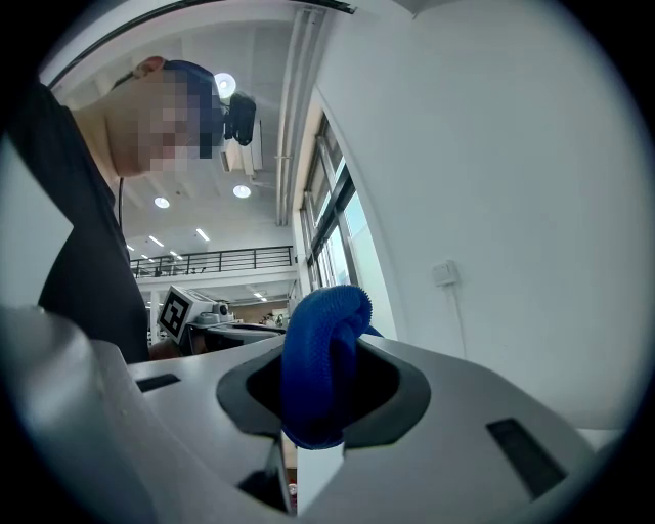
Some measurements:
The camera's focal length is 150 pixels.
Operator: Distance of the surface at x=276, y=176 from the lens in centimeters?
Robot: Depth: 386 centimeters.
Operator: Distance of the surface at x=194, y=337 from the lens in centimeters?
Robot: Depth: 16 centimeters.
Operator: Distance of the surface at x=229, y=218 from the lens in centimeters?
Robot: Depth: 453 centimeters.
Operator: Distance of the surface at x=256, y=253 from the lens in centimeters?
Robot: Depth: 481 centimeters.
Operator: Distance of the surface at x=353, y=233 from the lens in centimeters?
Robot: Depth: 195 centimeters.
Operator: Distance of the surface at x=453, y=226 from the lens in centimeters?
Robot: Depth: 47 centimeters.
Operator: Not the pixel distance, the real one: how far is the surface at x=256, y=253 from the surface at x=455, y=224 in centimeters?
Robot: Around 517 centimeters, point to point.
